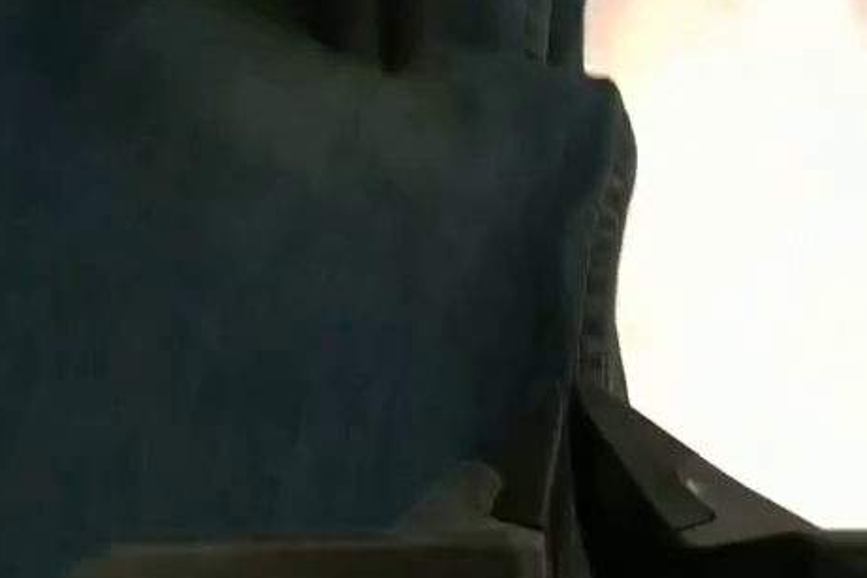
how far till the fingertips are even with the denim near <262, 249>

about 6.9 cm

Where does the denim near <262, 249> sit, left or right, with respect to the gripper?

left

